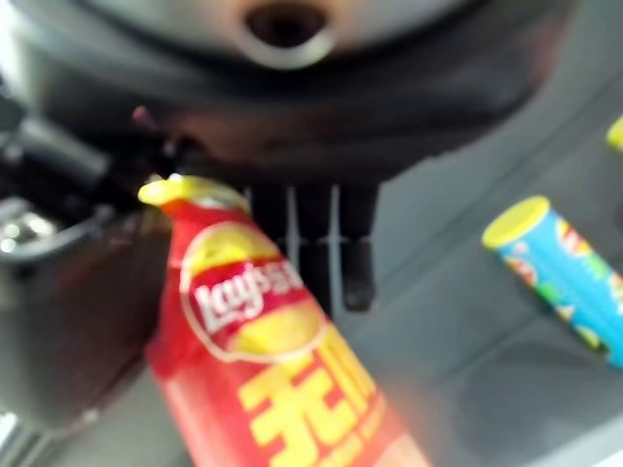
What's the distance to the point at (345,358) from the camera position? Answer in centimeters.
About 7.4 cm.
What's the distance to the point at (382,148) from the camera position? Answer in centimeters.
About 6.3 cm.
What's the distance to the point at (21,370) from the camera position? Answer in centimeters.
About 4.9 cm.
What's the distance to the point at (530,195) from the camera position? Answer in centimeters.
About 42.4 cm.
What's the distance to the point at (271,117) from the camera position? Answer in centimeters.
About 5.1 cm.
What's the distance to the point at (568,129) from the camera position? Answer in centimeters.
About 39.9 cm.
